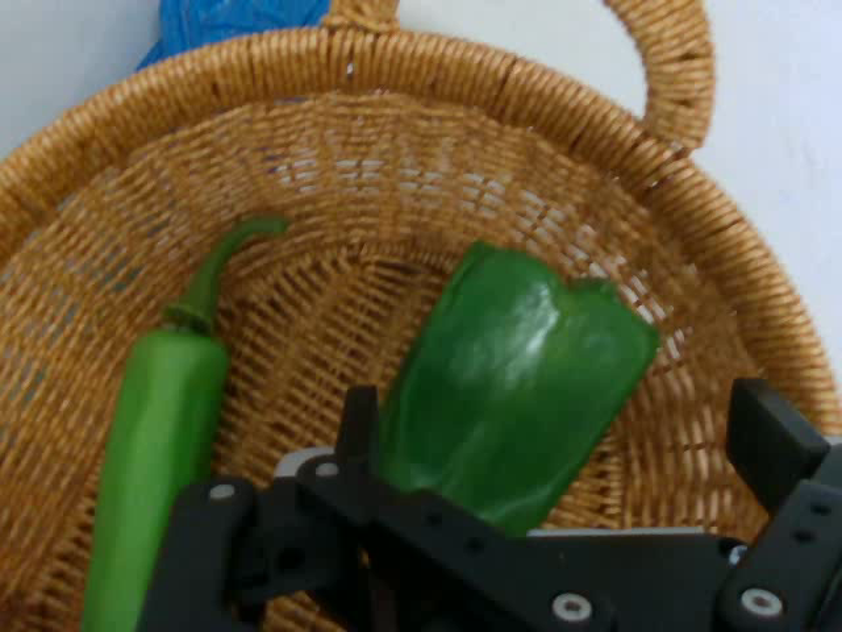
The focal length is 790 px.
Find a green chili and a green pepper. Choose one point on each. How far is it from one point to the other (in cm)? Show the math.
Green chili: at (158, 435), depth ≈ 24.1 cm
Green pepper: at (520, 382), depth ≈ 20.9 cm
Difference across the image ≈ 10.7 cm
Depth difference = 24.1 - 20.9 = 3.2 cm
Straight-line distance = sqrt(difference across the image^2 + depth difference^2) = sqrt(10.7^2 + 3.2^2) = 11.2 cm
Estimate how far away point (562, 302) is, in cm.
21.6
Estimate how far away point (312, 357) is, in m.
0.27
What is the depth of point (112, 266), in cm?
26.4
